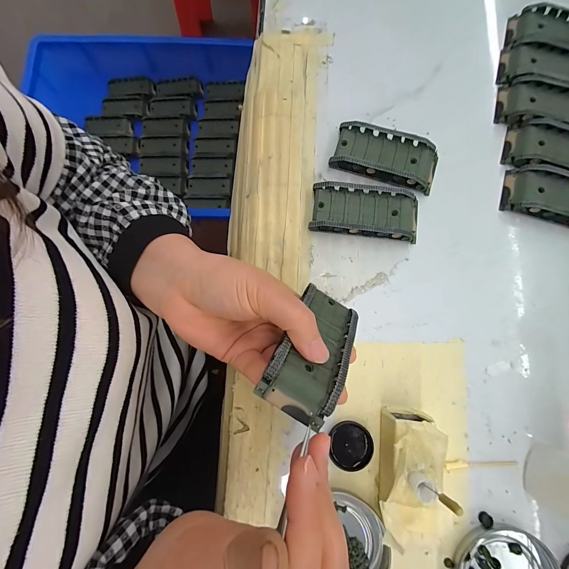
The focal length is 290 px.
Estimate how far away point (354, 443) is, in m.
0.231
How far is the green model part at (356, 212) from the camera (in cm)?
26.3
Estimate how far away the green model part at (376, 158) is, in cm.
27.3
